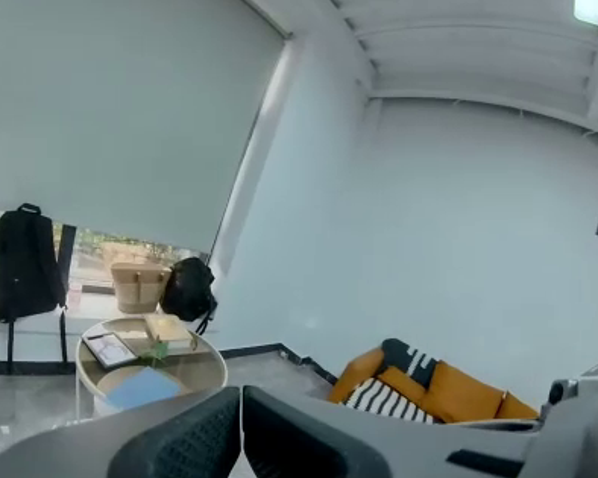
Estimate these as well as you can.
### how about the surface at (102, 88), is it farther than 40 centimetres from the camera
yes

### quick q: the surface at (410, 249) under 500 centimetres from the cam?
yes

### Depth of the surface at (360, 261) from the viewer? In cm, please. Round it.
215

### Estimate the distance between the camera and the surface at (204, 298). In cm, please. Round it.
123

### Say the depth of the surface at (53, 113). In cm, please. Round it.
66

